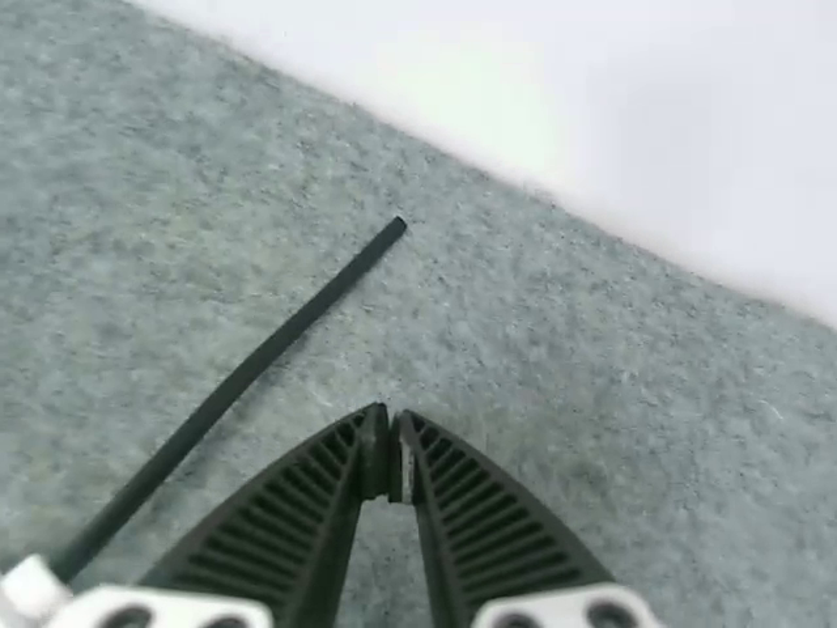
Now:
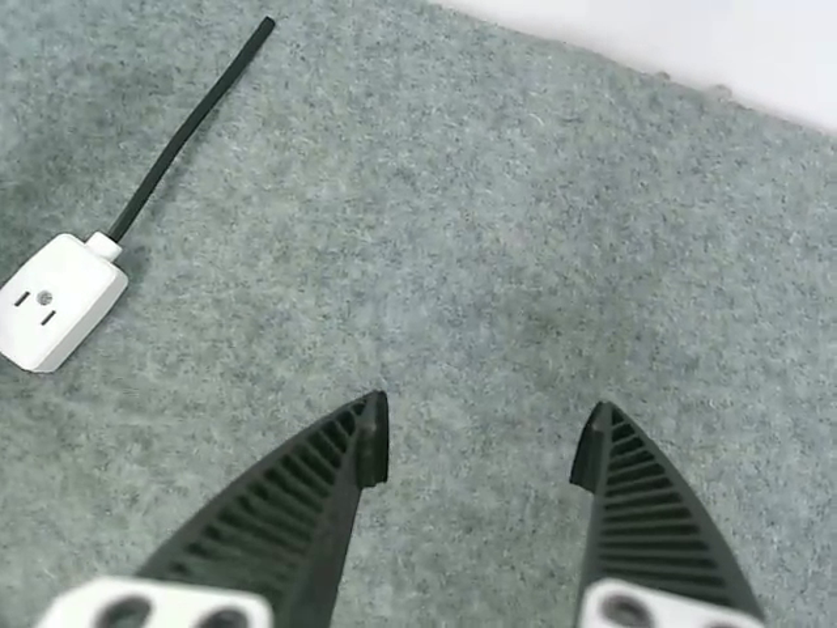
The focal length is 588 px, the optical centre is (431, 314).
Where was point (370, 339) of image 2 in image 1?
out of view
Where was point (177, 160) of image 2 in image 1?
[224, 416]
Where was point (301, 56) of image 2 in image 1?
[439, 276]
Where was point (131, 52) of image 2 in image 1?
[189, 234]
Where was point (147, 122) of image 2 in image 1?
[188, 343]
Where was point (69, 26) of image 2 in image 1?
[102, 182]
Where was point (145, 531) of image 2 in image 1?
out of view
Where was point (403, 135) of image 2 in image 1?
[582, 409]
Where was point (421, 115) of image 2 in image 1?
[606, 382]
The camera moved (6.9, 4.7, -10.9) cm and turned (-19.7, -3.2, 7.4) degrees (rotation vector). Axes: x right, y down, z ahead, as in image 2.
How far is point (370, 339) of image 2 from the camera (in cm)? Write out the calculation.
In image 1: out of view, so can't triangulate
Depth by eye ≈ 26.3 cm
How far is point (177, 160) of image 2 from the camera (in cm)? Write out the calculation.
In image 1: (224, 416)
Lens distortion: small
Without the rotation = (224, 416) rotated by (19.7, 3.2, -7.4) degrees = (263, 236)
Shift in x = 263 − 177 = 86 px
Pixels from centre = 263 − 431 = -168 px
Depth = (focal length × move right − pixels from centre × move ahead) / shift = (588 × 6.9 − (-168) × (-10.9)) / 86 = (4057.2 − 1831.2) / 86 = 2226 / 86 = 25.9 cm
